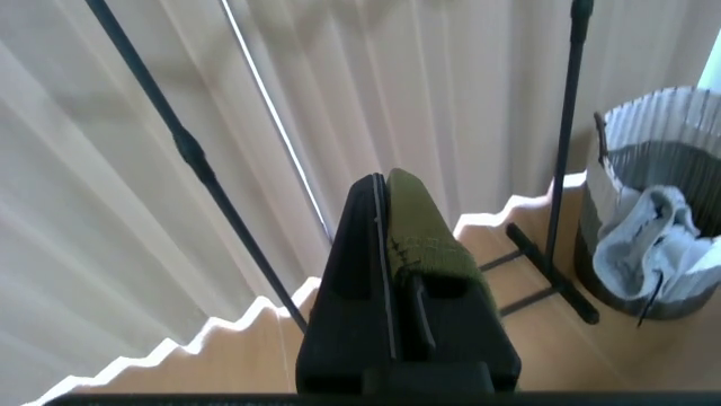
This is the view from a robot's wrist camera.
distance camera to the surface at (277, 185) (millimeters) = 1008
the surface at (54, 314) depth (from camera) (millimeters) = 1040
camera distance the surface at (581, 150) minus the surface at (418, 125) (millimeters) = 252
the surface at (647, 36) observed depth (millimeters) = 1060
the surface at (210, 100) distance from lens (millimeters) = 841
